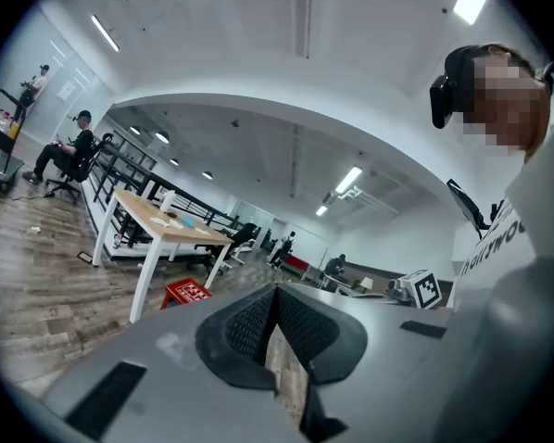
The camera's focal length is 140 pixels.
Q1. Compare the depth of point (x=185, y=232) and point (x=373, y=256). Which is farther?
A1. Point (x=373, y=256)

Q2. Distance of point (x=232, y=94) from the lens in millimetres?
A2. Around 1157 mm

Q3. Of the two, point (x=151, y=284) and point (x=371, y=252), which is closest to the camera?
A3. Point (x=151, y=284)

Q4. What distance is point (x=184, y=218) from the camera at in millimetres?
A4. Around 1156 mm

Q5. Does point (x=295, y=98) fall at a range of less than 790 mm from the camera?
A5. No

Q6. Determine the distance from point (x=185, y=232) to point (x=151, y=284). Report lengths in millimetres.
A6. Around 846 mm

